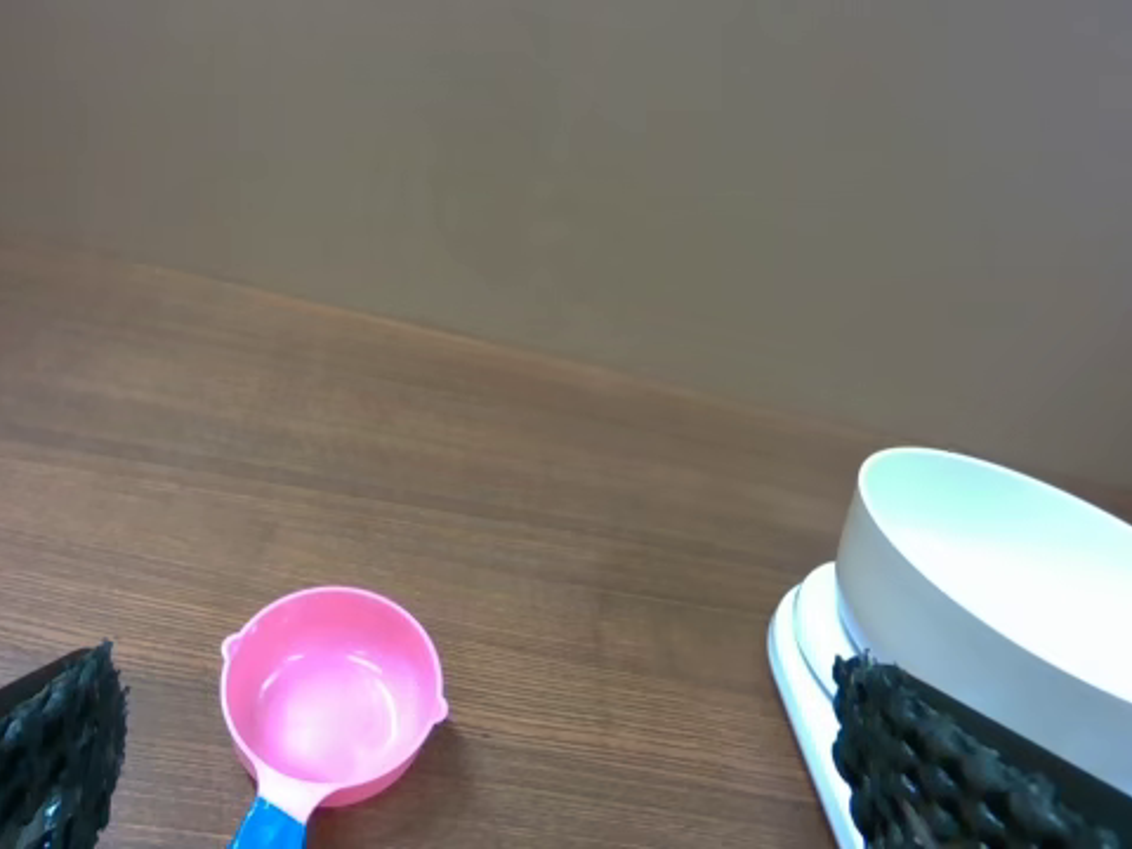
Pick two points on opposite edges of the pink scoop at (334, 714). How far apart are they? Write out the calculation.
Real span ≈ 7.2 cm
Edge pixels: (227, 723), (445, 706)
Apparent span = √((445 − 227)² + (723 − 706)²) = 219 px
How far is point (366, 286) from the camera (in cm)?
61.1
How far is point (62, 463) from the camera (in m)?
0.373
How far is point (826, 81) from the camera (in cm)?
52.7
